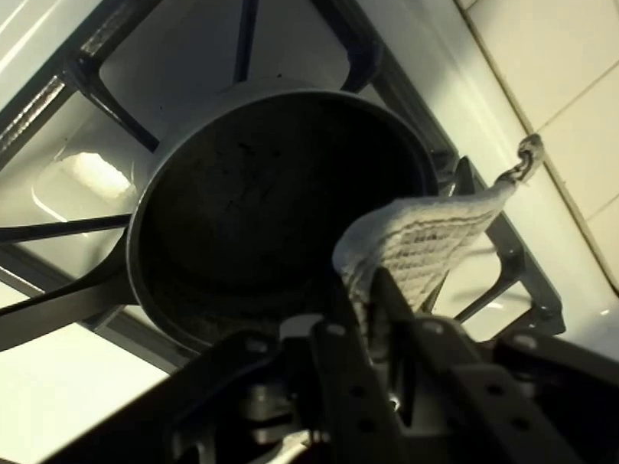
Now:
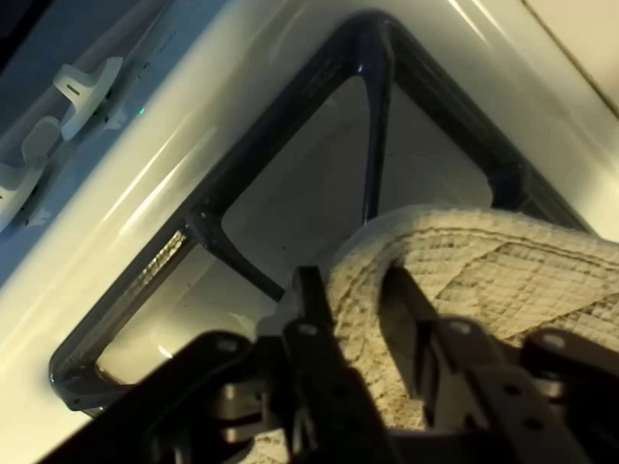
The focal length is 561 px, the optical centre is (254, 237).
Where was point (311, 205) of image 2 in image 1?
[188, 66]
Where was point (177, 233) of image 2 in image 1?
[55, 79]
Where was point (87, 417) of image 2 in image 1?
out of view
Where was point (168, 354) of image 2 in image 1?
[44, 207]
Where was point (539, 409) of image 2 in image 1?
on the gripper
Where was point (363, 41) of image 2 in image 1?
out of view
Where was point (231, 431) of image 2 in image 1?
on the gripper
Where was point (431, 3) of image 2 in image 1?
out of view
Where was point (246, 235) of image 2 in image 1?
[123, 91]
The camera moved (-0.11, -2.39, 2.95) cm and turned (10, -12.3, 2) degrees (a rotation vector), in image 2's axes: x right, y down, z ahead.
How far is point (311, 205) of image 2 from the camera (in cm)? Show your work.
In image 1: (188, 66)
Lens distortion: small
Without the rotation = (188, 66) rotated by (-10, 12.3, -2) degrees = (305, 169)
Parallax in y = 169 - 205 = -36 px
Pixels from centre = 169 - 237 = -68 px
Depth = (focal length · move down - pixels from centre · move ahead) / parallax = (561 · (-2.39) - (-68) · 2.95) / (-36) = (-1340.79 - (-200.6)) / (-36) = -1140.19 / (-36) = 31.7 cm
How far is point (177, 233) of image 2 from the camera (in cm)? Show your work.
In image 1: (55, 79)
Lens distortion: small
Without the rotation = (55, 79) rotated by (-10, 12.3, -2) degrees = (184, 191)
Parallax in y = 191 - 233 = -42 px
Pixels from centre = 191 - 237 = -46 px
Depth = (focal length · move down - pixels from centre · move ahead) / parallax = (561 · (-2.39) - (-46) · 2.95) / (-42) = (-1340.79 - (-135.7)) / (-42) = -1205.09 / (-42) = 28.7 cm
